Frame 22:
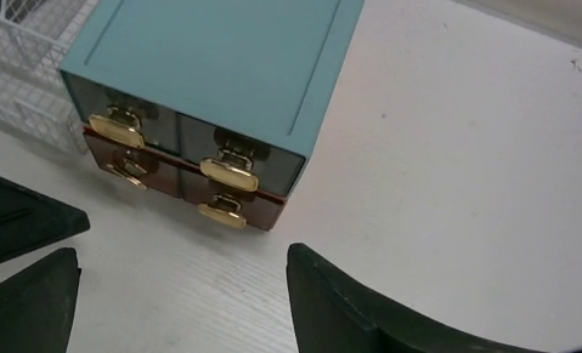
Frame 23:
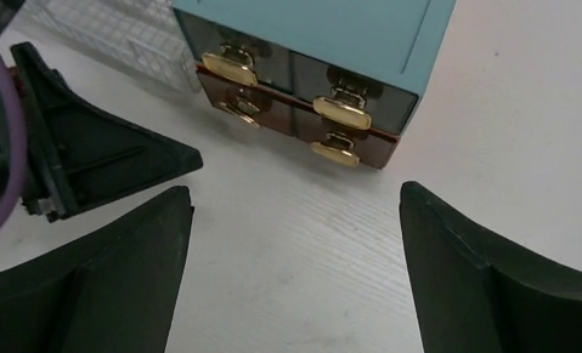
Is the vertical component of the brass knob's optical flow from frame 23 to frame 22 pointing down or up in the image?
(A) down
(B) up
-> (A) down
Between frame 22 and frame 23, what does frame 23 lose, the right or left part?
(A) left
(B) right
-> (B) right
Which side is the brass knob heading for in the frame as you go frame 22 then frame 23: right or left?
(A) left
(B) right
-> (B) right
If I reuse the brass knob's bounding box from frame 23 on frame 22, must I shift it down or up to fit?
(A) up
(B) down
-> (B) down
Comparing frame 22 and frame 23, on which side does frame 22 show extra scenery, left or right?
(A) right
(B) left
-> (A) right
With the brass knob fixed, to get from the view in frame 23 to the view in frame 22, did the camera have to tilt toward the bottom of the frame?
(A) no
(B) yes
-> (A) no
